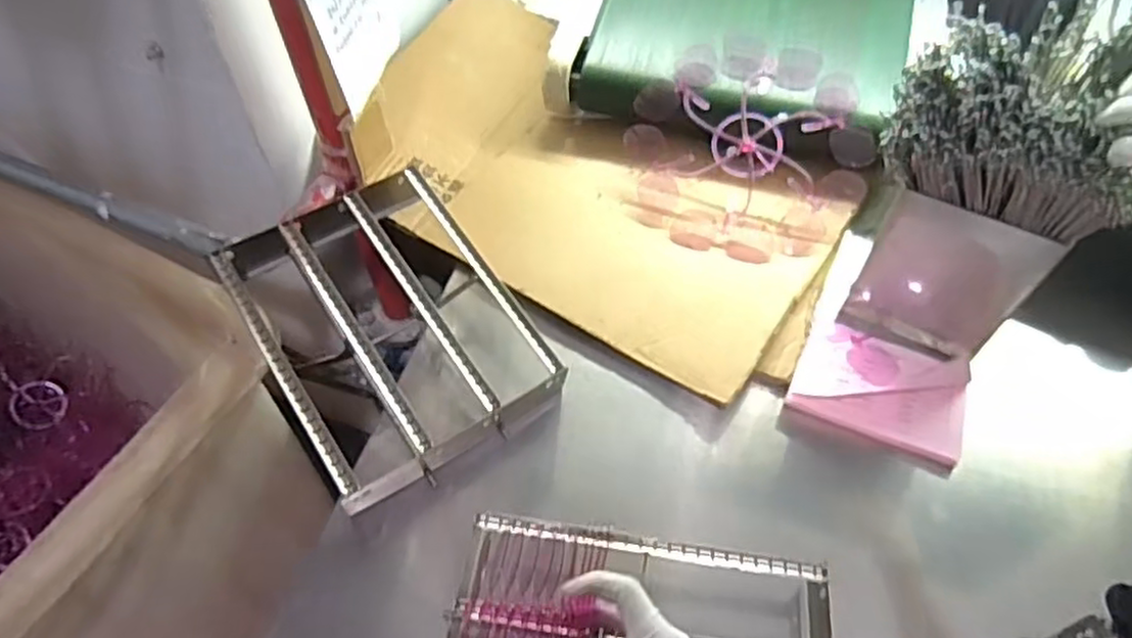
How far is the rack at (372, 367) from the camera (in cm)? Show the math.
Opposite edges: (290, 220), (435, 482)
Actual size ≈ 31.6 cm
Apparent size = √((435 - 290)² + (482 - 220)²) = 299 px
Focal length ≈ 720 px
Distance = focal length · actual size / apparent size = 720 · 31.6 / 299 = 76.1 cm
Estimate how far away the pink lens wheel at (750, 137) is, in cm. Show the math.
Opposite edges: (625, 148), (876, 148)
Actual size ≈ 31.3 cm
Apparent size = 876 - 625 = 251 px
Distance = focal length · actual size / apparent size = 720 · 31.3 / 251 = 89.8 cm
